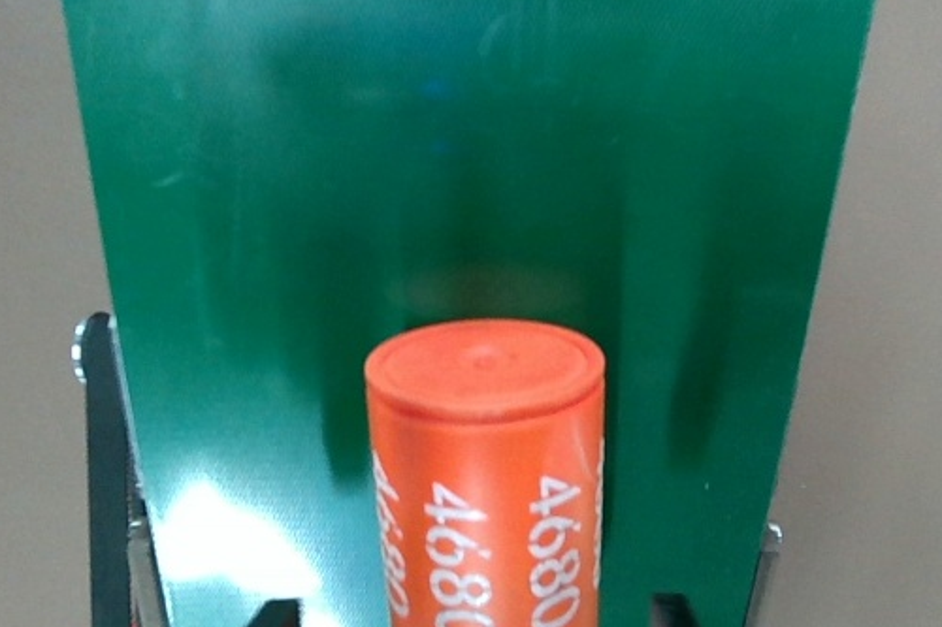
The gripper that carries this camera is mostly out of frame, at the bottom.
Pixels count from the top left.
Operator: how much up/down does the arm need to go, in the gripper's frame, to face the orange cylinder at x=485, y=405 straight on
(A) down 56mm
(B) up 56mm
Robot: (B)
